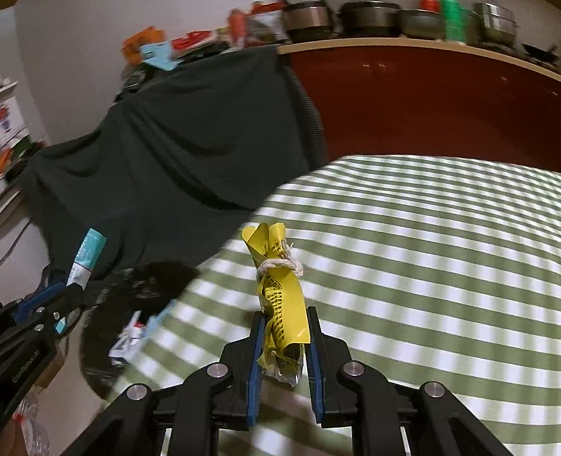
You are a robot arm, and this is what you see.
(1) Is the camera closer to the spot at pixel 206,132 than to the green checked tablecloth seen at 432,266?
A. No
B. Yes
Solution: A
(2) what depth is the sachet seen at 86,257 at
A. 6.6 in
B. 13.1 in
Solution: A
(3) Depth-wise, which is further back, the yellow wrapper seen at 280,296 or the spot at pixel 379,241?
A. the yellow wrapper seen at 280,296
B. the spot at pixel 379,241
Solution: B
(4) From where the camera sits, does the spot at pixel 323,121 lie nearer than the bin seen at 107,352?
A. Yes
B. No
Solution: B
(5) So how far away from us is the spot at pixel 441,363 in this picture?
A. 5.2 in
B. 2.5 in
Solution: A
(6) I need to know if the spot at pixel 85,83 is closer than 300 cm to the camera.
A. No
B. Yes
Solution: B
